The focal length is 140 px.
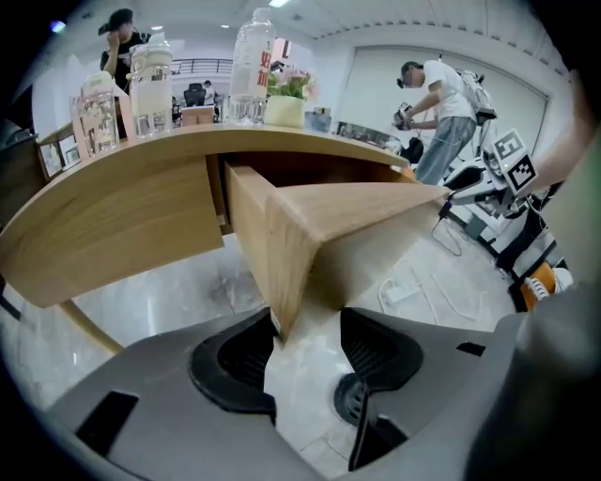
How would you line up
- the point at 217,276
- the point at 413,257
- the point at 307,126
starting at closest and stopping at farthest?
the point at 217,276, the point at 413,257, the point at 307,126

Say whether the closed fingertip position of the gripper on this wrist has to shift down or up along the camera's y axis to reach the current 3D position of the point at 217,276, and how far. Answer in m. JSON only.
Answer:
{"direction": "down", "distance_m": 0.073}

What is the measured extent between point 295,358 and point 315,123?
11.198 feet

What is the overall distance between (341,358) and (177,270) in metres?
0.635

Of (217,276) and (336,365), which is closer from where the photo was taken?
(336,365)

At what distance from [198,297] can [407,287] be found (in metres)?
0.802

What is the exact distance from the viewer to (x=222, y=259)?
1.654 feet

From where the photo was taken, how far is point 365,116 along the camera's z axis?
2125 millimetres

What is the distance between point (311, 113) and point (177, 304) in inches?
132.04

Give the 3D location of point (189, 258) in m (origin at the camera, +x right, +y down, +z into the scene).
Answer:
(-0.451, 0.070, 0.468)

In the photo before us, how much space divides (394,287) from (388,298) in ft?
0.309

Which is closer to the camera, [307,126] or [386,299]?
[386,299]

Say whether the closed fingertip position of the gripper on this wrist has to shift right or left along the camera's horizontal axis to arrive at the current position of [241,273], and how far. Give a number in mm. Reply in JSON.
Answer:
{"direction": "left", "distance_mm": 234}

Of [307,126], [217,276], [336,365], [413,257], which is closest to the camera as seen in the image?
[336,365]

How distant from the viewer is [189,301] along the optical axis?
0.367 metres

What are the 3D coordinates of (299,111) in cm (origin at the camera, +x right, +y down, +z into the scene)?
(-1.4, -32.9, 28.7)

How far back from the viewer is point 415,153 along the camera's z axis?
1.701 m

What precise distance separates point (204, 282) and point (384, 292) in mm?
688

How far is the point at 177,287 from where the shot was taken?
0.382 meters

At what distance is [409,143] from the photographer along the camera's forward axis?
5.660 ft

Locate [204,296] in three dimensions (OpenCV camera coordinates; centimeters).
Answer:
(-32.7, 18.1, 39.3)

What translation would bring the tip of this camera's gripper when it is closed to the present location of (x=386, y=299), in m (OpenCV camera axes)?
(0.318, 0.179, 0.390)

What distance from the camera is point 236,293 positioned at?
0.427 m

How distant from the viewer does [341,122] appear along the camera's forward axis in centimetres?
251.1

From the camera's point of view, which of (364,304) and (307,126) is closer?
(364,304)

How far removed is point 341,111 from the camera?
2375 millimetres

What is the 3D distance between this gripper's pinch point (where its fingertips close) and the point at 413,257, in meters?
0.885
